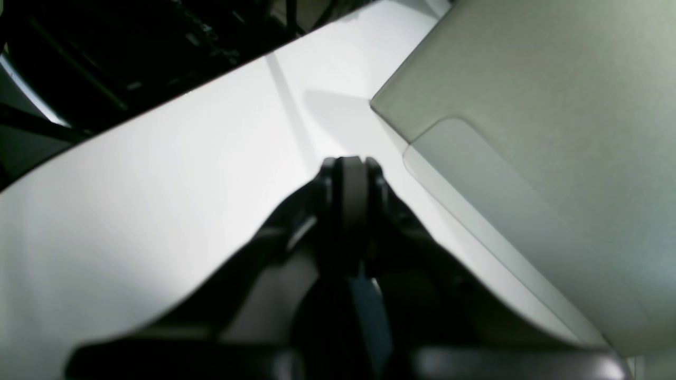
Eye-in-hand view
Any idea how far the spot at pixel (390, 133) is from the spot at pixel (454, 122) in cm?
11.2

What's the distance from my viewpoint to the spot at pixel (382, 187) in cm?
10.1

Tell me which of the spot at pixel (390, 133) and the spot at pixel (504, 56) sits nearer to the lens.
spot at pixel (504, 56)

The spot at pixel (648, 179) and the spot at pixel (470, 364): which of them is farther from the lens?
spot at pixel (648, 179)

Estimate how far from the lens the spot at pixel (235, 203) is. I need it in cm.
31.7

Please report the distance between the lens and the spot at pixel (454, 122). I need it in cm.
46.3

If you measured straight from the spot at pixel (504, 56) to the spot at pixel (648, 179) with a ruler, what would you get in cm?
26.5

